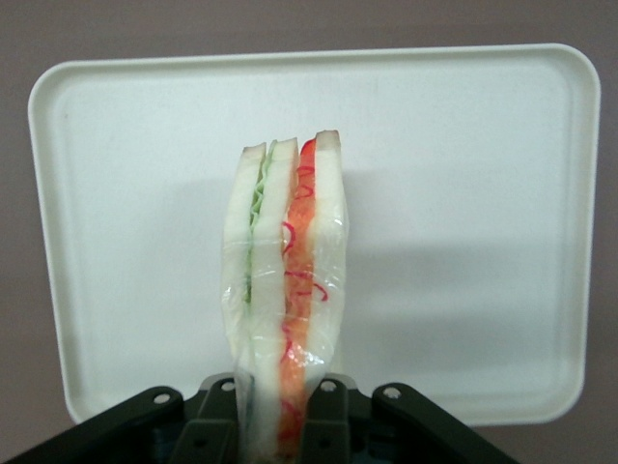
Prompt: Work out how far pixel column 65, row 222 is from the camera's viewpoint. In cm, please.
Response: Maybe 26.5cm.

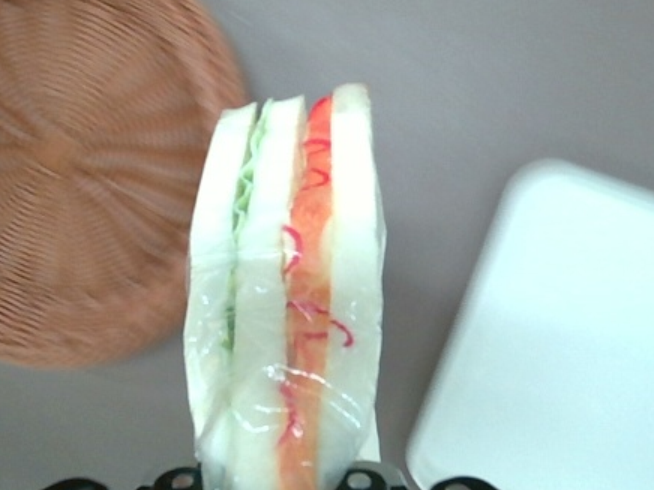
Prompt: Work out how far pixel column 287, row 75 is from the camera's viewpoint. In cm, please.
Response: Maybe 41.4cm.

